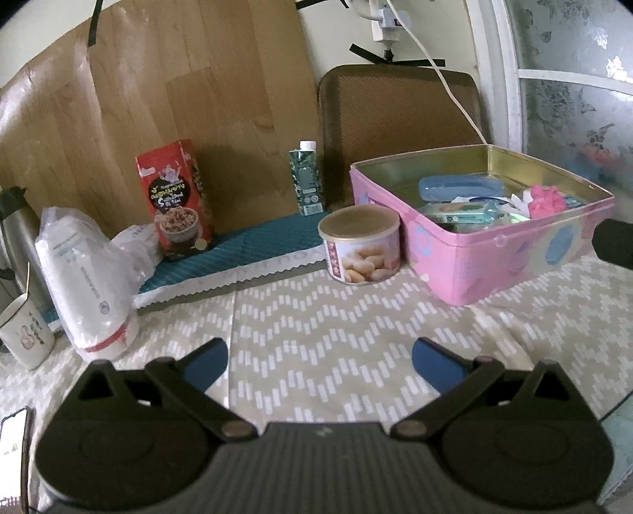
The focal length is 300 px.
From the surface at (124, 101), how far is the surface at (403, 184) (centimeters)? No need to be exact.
54 cm
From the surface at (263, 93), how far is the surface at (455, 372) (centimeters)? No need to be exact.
52 cm
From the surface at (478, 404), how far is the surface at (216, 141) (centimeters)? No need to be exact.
54 cm
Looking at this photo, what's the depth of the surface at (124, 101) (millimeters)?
380 mm
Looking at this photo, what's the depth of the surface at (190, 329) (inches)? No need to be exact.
11 in
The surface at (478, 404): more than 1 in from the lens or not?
yes
